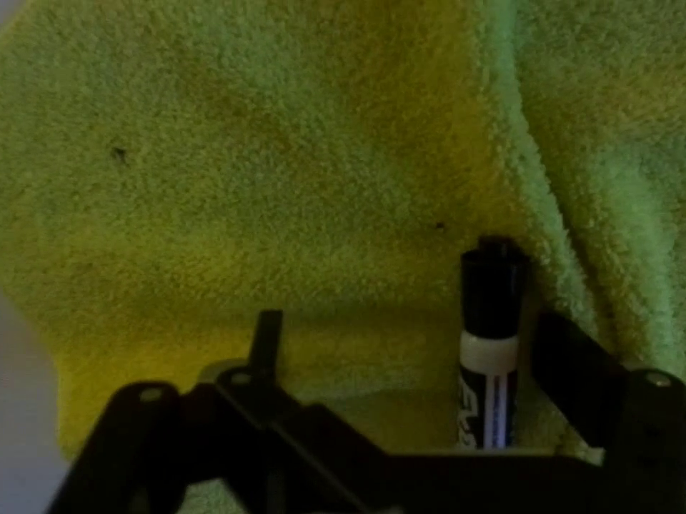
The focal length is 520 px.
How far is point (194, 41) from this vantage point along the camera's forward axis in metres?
0.16

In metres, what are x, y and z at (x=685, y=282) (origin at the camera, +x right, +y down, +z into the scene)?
(0.102, 0.008, 0.163)

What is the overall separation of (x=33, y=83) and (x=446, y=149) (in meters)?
0.14

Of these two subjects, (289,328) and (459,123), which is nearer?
(459,123)

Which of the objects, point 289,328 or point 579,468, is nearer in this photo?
point 579,468

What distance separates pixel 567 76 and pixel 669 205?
0.05 m

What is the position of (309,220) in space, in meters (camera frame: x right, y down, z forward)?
(-0.011, -0.012, 0.174)

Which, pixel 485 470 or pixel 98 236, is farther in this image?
pixel 98 236

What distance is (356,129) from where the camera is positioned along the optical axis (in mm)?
164

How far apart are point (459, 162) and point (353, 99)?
37 mm

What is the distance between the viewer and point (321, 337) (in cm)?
18.2

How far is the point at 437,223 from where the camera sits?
0.17 m

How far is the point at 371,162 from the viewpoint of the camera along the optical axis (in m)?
0.17

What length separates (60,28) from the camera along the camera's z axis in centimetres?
16.6

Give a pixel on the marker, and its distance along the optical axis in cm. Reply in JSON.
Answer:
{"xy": [489, 350], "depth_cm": 16.0}

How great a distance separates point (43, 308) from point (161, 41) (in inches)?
4.41

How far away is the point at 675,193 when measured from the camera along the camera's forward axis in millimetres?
157

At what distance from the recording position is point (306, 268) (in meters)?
0.18
